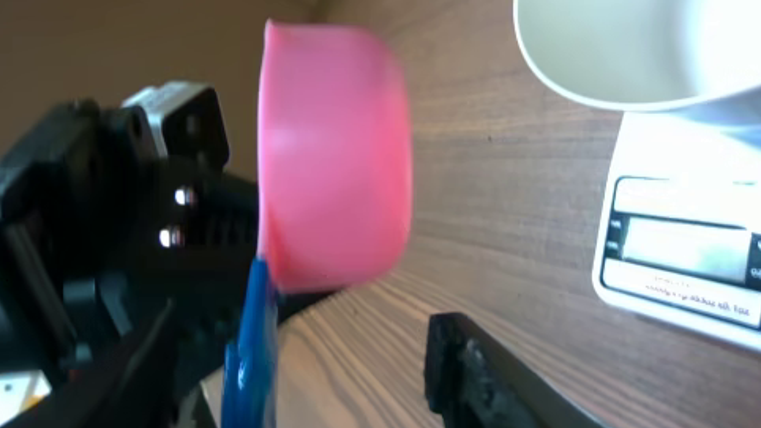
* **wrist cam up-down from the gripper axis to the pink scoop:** Up 3 cm
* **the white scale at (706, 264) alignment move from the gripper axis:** Right 16 cm / down 6 cm
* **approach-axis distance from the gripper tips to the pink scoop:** 3 cm
